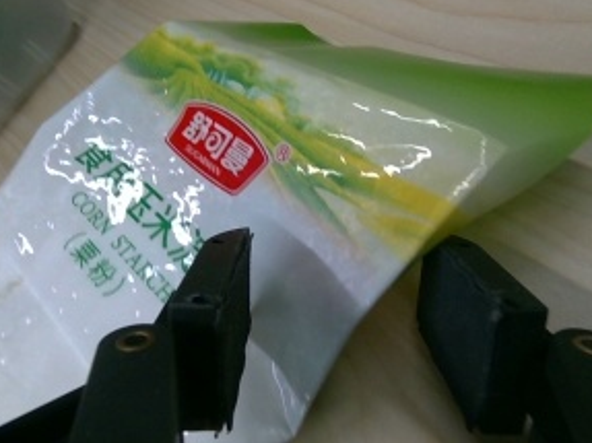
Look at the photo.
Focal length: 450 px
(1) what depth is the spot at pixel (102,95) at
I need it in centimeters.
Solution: around 15.3 cm
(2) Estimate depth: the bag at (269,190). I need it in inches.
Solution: around 3.9 in
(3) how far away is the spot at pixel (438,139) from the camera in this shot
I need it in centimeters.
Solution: around 8.3 cm
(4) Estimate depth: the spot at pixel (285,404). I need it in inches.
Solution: around 3.6 in
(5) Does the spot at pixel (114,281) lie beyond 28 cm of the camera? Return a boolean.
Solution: false
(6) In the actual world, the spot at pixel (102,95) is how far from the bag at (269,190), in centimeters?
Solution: around 8.8 cm
